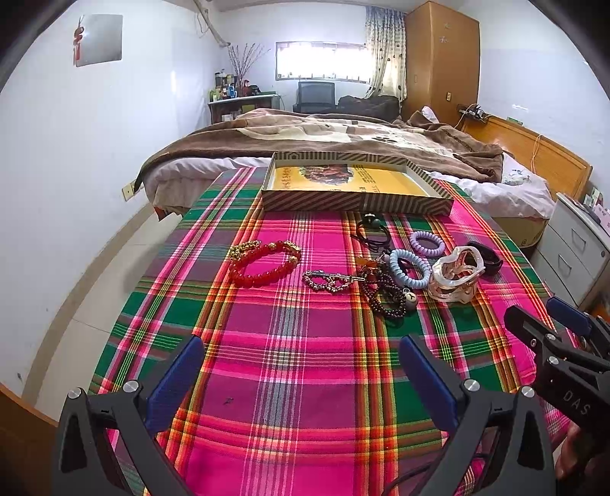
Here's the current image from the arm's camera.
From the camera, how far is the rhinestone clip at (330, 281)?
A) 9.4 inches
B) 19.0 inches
A) 9.4 inches
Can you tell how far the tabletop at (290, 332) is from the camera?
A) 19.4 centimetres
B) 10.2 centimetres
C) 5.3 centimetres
A) 19.4 centimetres
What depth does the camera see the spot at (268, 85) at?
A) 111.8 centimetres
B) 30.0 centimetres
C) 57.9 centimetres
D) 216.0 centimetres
D) 216.0 centimetres
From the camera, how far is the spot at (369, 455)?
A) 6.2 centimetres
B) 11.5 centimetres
B) 11.5 centimetres
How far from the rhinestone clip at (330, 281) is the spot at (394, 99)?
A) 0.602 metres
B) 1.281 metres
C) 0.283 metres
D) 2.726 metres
D) 2.726 metres
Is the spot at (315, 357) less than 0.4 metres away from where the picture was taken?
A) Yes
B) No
A) Yes
